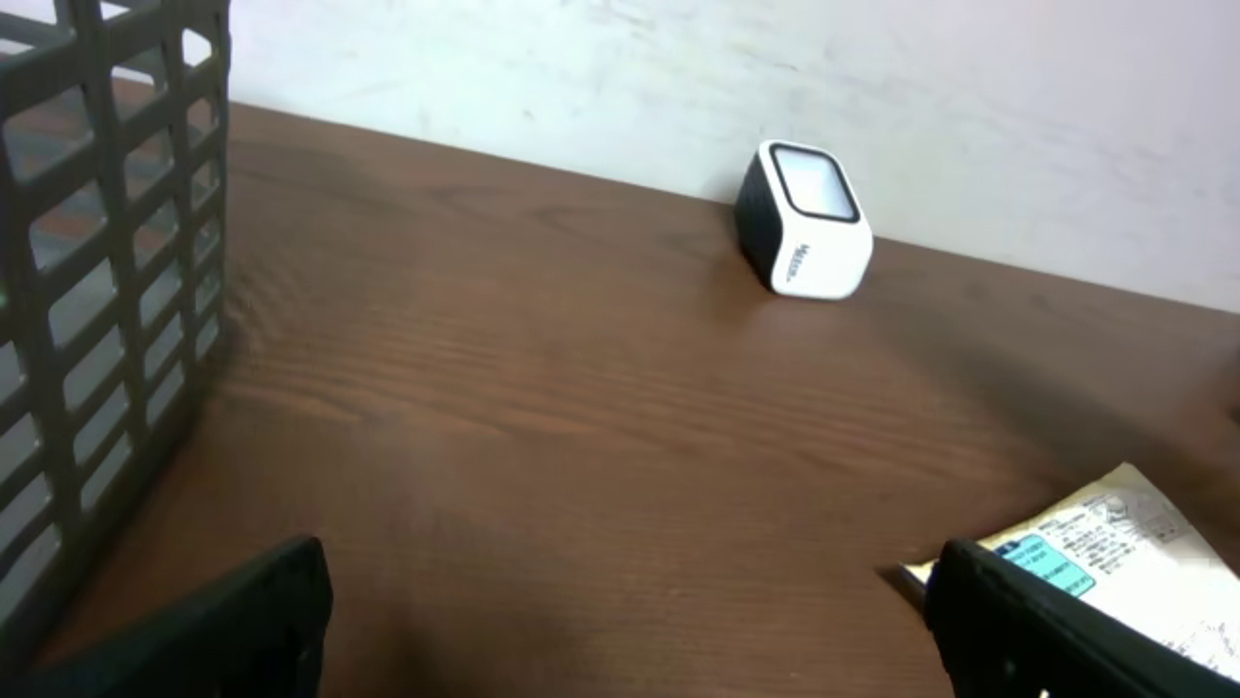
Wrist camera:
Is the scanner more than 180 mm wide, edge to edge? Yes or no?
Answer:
No.
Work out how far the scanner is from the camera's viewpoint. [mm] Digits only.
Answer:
487
